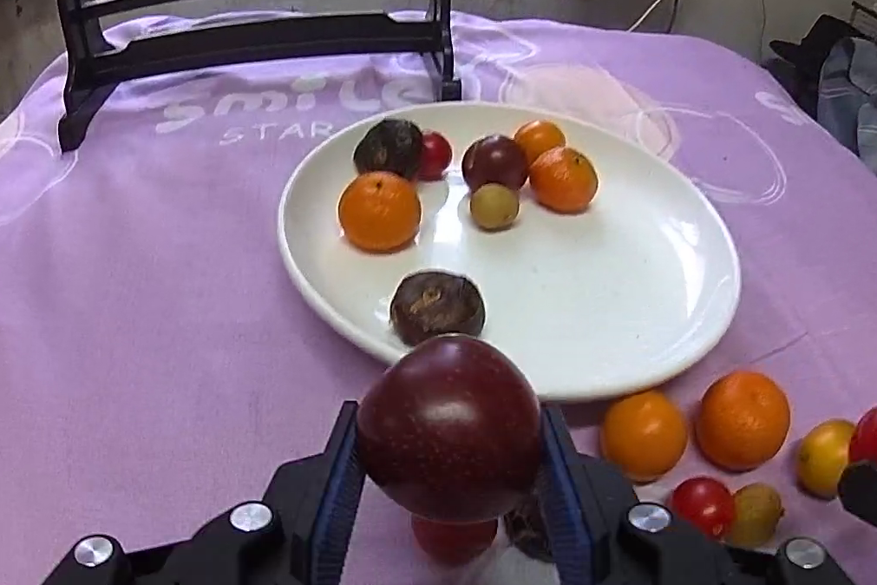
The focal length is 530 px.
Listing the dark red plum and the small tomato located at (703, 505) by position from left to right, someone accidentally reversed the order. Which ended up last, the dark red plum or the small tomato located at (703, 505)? The dark red plum.
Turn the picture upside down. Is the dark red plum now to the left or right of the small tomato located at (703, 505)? Right.
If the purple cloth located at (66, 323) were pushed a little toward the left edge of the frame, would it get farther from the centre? Yes.
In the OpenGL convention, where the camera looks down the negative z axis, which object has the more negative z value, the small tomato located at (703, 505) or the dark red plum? The small tomato.
